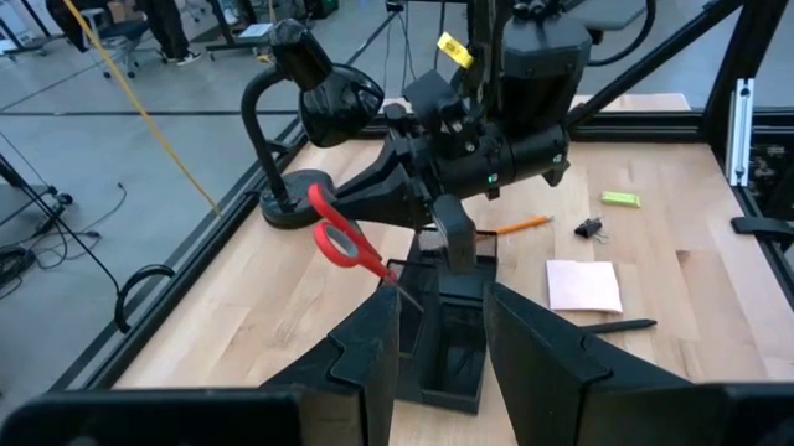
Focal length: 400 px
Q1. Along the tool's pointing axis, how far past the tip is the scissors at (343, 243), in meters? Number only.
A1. 0.195

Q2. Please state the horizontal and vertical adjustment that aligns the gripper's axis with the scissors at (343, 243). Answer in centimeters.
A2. left by 5.6; down by 6.4

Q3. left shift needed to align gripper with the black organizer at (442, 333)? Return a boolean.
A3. False

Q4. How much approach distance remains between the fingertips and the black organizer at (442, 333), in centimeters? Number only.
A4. 28.2

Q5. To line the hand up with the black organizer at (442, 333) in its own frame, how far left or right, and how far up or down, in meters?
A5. right by 0.035; down by 0.208

